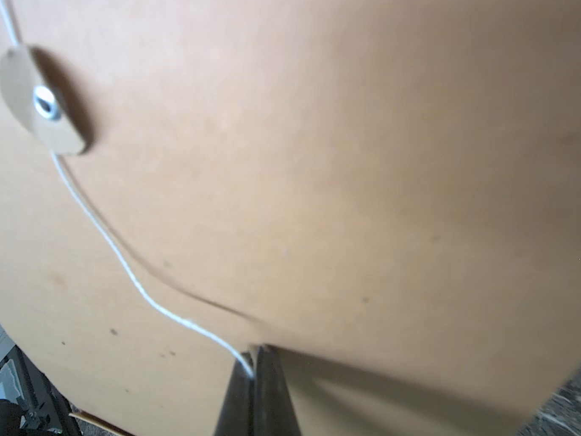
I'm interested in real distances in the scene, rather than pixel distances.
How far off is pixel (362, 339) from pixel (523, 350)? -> 3.3 cm
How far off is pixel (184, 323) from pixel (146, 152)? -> 6.2 cm
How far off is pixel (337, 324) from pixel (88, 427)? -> 56.9 cm
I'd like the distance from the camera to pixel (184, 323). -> 10.0 cm
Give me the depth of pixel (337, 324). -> 7.9 cm
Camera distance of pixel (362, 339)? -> 8.0 cm
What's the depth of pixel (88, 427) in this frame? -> 43.5 cm
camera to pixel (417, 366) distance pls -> 8.0 cm
